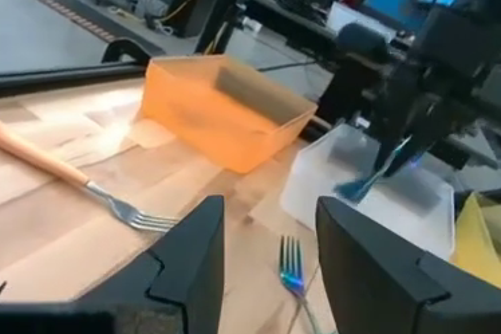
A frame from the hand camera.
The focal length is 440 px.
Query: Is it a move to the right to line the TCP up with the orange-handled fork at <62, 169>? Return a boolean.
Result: False
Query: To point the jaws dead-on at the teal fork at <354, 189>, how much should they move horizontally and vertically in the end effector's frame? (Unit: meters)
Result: 0.117 m to the right / 0.153 m down.
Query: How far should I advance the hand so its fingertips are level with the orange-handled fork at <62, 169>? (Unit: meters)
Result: About 0.243 m.
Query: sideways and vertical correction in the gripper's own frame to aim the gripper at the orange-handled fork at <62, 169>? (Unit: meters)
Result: 0.157 m to the left / 0.097 m down.
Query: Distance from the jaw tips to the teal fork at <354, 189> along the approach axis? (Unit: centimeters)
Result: About 31.8 cm.
